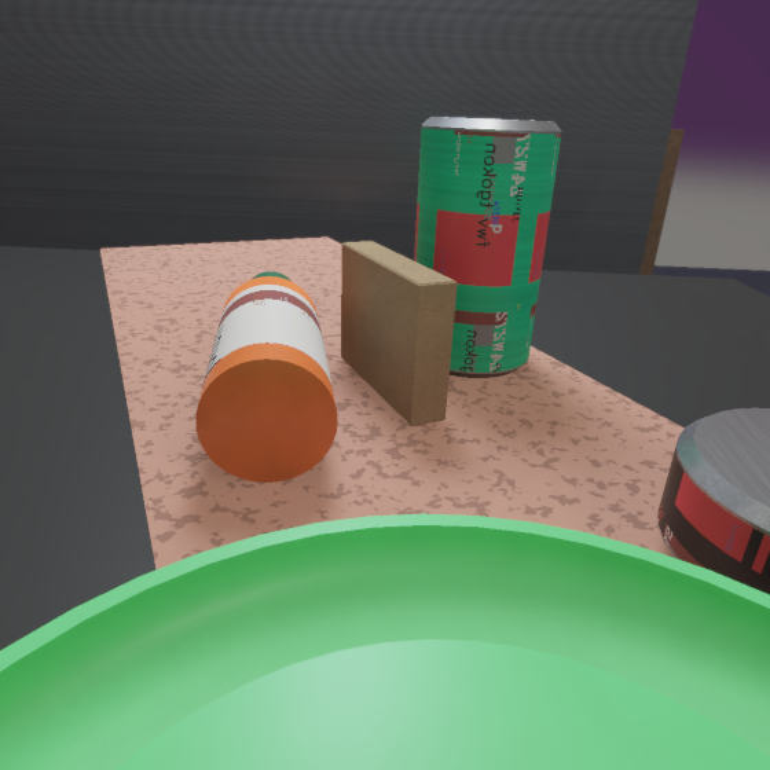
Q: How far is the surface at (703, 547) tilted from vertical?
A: 0°
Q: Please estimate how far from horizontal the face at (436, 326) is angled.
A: 90°
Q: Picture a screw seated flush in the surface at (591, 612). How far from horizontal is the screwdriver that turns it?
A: 60°
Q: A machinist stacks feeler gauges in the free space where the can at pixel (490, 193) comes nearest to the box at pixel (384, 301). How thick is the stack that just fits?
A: 1.7 centimeters
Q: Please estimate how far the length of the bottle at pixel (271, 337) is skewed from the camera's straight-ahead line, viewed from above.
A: 10°
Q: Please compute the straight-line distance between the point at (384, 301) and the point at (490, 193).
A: 6.8 centimeters
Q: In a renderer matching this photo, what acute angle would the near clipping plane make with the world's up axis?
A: 24°
